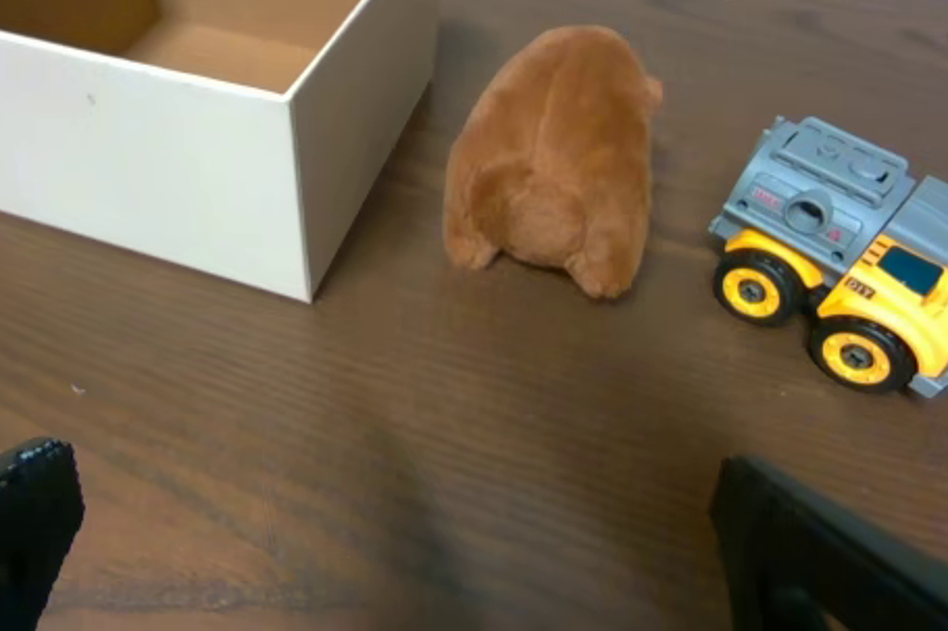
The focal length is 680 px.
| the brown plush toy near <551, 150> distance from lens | 25.0 centimetres |
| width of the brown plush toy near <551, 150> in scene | 7.4 centimetres |
